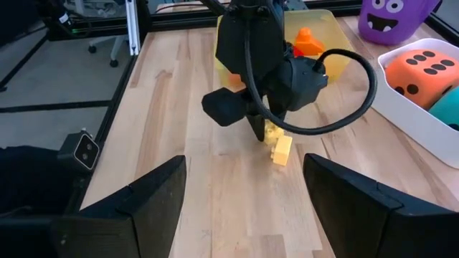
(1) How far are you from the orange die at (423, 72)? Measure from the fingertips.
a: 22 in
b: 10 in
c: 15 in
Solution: c
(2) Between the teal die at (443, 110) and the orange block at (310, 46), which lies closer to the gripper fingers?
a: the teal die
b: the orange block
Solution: a
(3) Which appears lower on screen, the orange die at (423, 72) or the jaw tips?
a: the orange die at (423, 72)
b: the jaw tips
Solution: b
